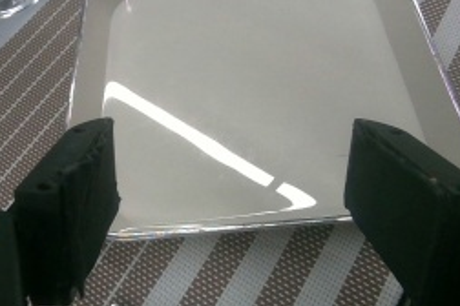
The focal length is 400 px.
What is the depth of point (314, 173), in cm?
15.8
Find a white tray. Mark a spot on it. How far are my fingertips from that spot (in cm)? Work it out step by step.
Where the fingertips would meet: pixel (226, 140), depth ≈ 11.2 cm
White tray: pixel (256, 37), depth ≈ 19.6 cm
Ahead = object depth - fingertip depth = 19.6 - 11.2 = 8.4 cm
Right of the fingertips ≈ 2.2 cm
Down from the fingertips ≈ -4.6 cm
Distance = √(ahead² + right² + down²) = √(8.4² + 2.2² + (-4.6)²) = 9.8 cm
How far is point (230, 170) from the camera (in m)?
0.165
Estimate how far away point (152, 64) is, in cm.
19.9
